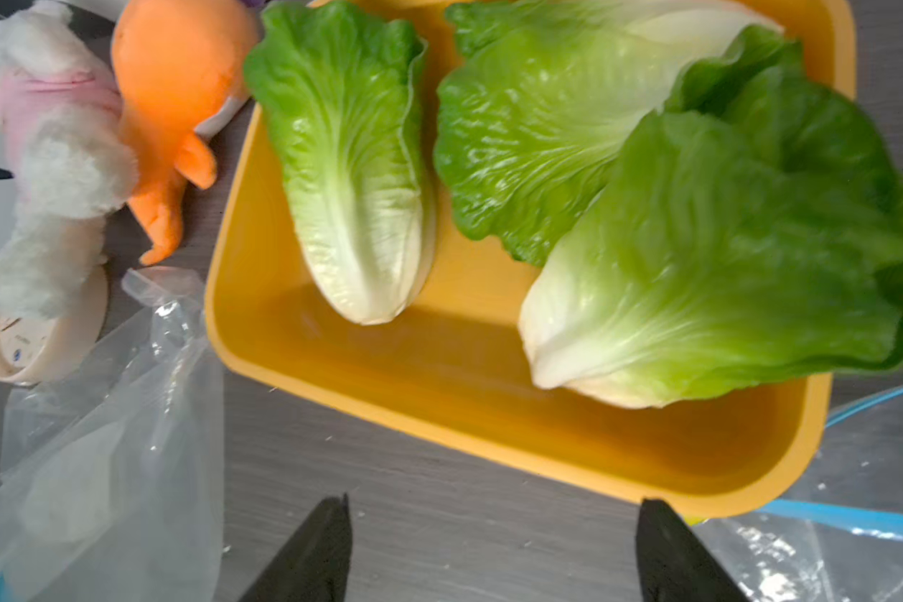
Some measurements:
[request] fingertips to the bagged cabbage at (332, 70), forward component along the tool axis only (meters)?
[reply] Approximately 0.216 meters
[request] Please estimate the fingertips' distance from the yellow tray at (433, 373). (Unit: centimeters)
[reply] Approximately 22.5 centimeters
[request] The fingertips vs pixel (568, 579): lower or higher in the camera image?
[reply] Higher
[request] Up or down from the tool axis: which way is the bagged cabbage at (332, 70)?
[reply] Up
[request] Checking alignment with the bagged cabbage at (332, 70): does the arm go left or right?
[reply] Left
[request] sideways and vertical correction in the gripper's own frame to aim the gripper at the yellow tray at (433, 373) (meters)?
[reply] Left 0.049 meters / down 0.120 meters
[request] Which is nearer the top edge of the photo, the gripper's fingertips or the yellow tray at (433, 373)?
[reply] The yellow tray at (433, 373)
